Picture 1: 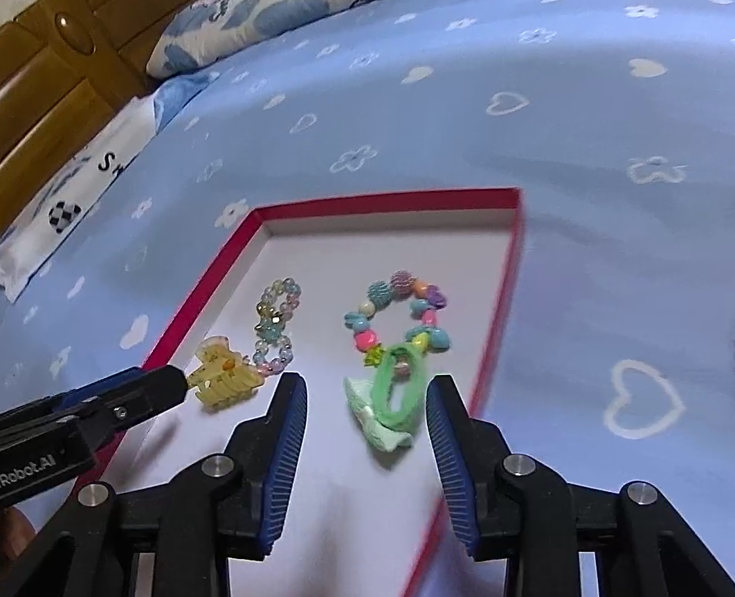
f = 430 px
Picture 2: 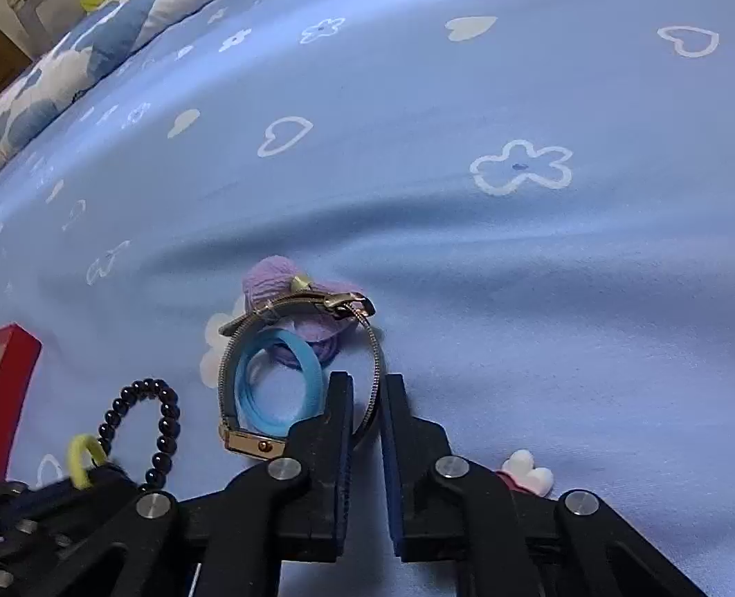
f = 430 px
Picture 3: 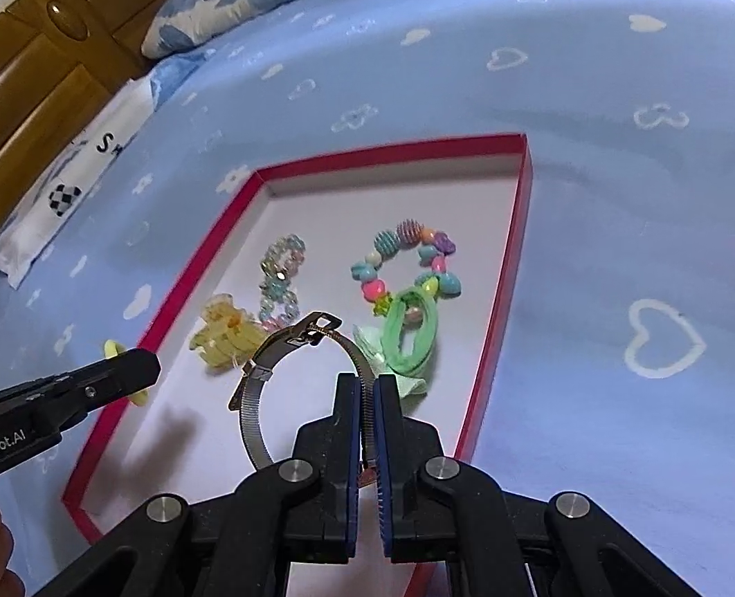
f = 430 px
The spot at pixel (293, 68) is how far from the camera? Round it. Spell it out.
Fifty-one centimetres
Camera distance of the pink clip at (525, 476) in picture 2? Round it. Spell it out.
Nine centimetres
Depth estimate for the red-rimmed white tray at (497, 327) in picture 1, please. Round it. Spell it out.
Nineteen centimetres
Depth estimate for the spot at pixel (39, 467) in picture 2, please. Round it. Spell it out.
Eighteen centimetres
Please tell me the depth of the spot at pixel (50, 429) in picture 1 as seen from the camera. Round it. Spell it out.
Eleven centimetres
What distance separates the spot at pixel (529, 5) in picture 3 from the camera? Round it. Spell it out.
Thirty-four centimetres
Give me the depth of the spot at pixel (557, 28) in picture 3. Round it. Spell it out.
Thirty centimetres
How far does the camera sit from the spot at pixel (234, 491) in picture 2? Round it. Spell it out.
Seven centimetres
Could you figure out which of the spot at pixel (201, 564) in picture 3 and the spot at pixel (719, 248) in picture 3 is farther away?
The spot at pixel (719, 248) in picture 3
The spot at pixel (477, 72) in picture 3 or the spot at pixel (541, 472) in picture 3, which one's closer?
The spot at pixel (541, 472) in picture 3
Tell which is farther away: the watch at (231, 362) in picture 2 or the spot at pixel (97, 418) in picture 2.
The spot at pixel (97, 418) in picture 2
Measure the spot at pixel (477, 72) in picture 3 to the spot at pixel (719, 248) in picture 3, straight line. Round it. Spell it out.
Twenty-four centimetres
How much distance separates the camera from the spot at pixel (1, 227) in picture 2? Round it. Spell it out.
Fifty-one centimetres
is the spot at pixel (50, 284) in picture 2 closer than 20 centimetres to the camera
No
